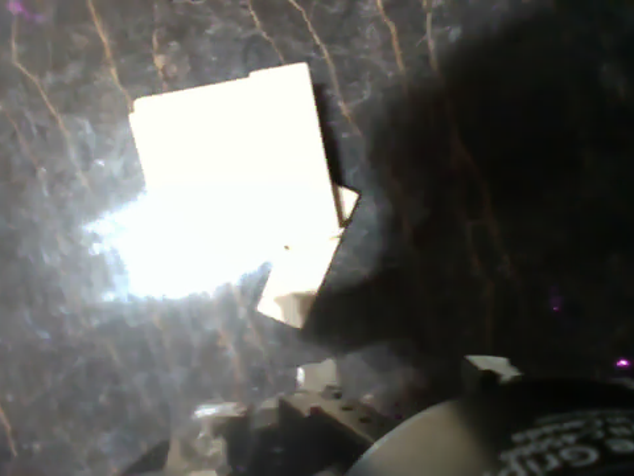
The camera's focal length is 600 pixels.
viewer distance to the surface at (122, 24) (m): 0.30
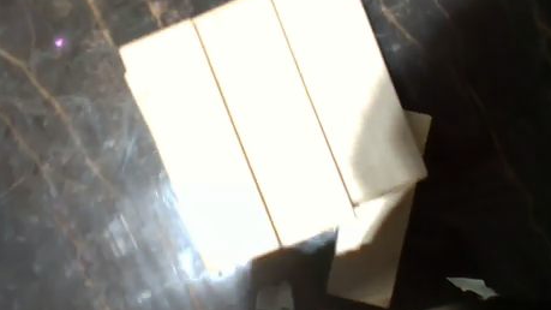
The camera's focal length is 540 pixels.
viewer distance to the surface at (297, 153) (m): 0.17
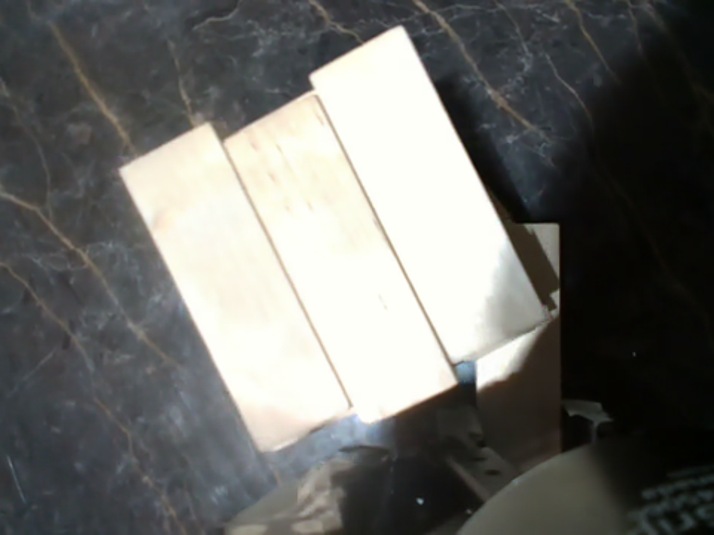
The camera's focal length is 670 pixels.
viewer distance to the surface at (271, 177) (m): 0.16
